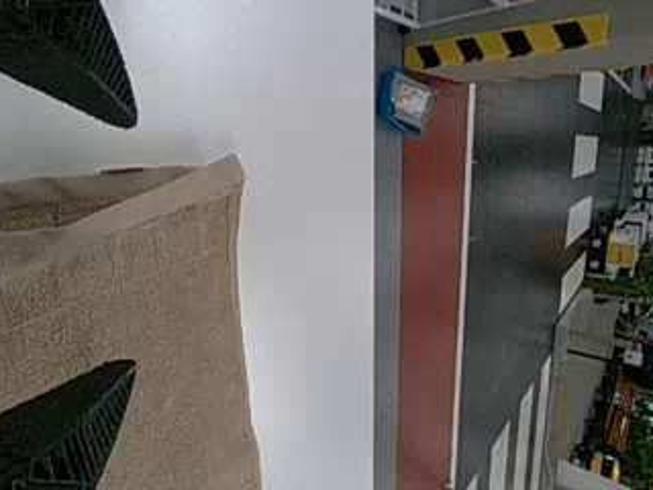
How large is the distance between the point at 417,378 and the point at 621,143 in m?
10.125

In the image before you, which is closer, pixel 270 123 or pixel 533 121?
pixel 270 123

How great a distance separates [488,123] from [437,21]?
1.417 meters

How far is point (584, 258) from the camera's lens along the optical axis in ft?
24.995

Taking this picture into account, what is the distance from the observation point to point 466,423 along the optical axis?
3542 millimetres

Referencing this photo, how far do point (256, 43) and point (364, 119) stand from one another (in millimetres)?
146

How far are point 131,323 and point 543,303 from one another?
19.412ft

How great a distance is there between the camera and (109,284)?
25.3cm

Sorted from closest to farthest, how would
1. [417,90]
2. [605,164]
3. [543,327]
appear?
[417,90]
[543,327]
[605,164]

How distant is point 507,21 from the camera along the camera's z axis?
1.740m

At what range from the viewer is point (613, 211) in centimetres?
992.5

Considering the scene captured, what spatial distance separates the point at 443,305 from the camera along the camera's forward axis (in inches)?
112.71

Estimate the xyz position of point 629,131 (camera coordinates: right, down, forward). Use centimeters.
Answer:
(734.5, -275.1, 1081.5)

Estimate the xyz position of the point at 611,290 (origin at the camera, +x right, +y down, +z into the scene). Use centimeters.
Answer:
(484.2, 78.2, 760.4)

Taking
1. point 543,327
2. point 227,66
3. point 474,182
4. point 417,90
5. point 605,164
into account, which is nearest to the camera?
point 227,66

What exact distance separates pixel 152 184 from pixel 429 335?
2649mm

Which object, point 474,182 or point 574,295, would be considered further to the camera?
point 574,295

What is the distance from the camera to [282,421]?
397 millimetres

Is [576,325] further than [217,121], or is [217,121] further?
[576,325]

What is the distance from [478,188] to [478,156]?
22.9cm

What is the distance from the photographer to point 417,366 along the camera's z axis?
2.642 metres

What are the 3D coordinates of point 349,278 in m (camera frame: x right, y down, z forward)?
(0.023, 0.034, 0.451)

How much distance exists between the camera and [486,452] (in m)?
4.119
